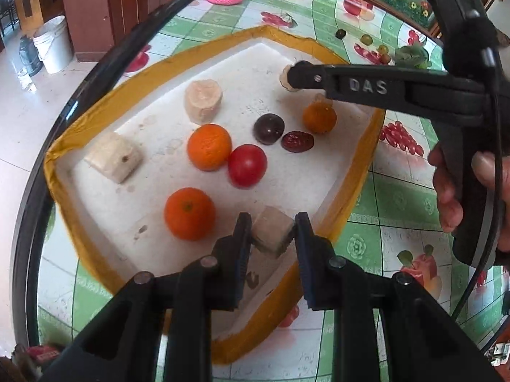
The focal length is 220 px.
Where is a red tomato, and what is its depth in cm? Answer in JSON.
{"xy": [246, 164], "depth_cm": 15.6}
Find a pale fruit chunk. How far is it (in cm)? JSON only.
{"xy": [273, 234], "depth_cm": 10.4}
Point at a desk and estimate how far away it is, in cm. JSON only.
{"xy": [394, 198], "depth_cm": 21.3}
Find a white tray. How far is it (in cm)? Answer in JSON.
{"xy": [97, 107], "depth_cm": 13.0}
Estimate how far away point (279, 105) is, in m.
0.227
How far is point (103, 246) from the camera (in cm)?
11.3
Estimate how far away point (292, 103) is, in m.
0.234
